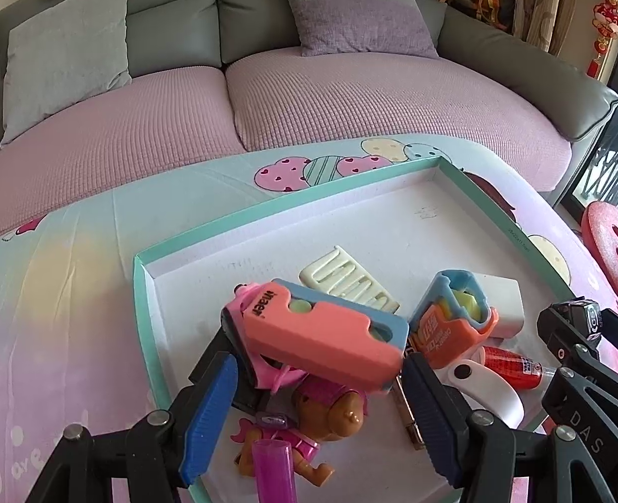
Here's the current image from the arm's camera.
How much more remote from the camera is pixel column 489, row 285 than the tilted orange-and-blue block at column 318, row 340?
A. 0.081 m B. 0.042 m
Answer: A. 0.081 m
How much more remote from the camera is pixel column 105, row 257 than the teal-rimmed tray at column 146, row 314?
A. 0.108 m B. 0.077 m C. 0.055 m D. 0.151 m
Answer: C. 0.055 m
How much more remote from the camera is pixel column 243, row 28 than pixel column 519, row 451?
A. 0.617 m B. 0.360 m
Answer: A. 0.617 m
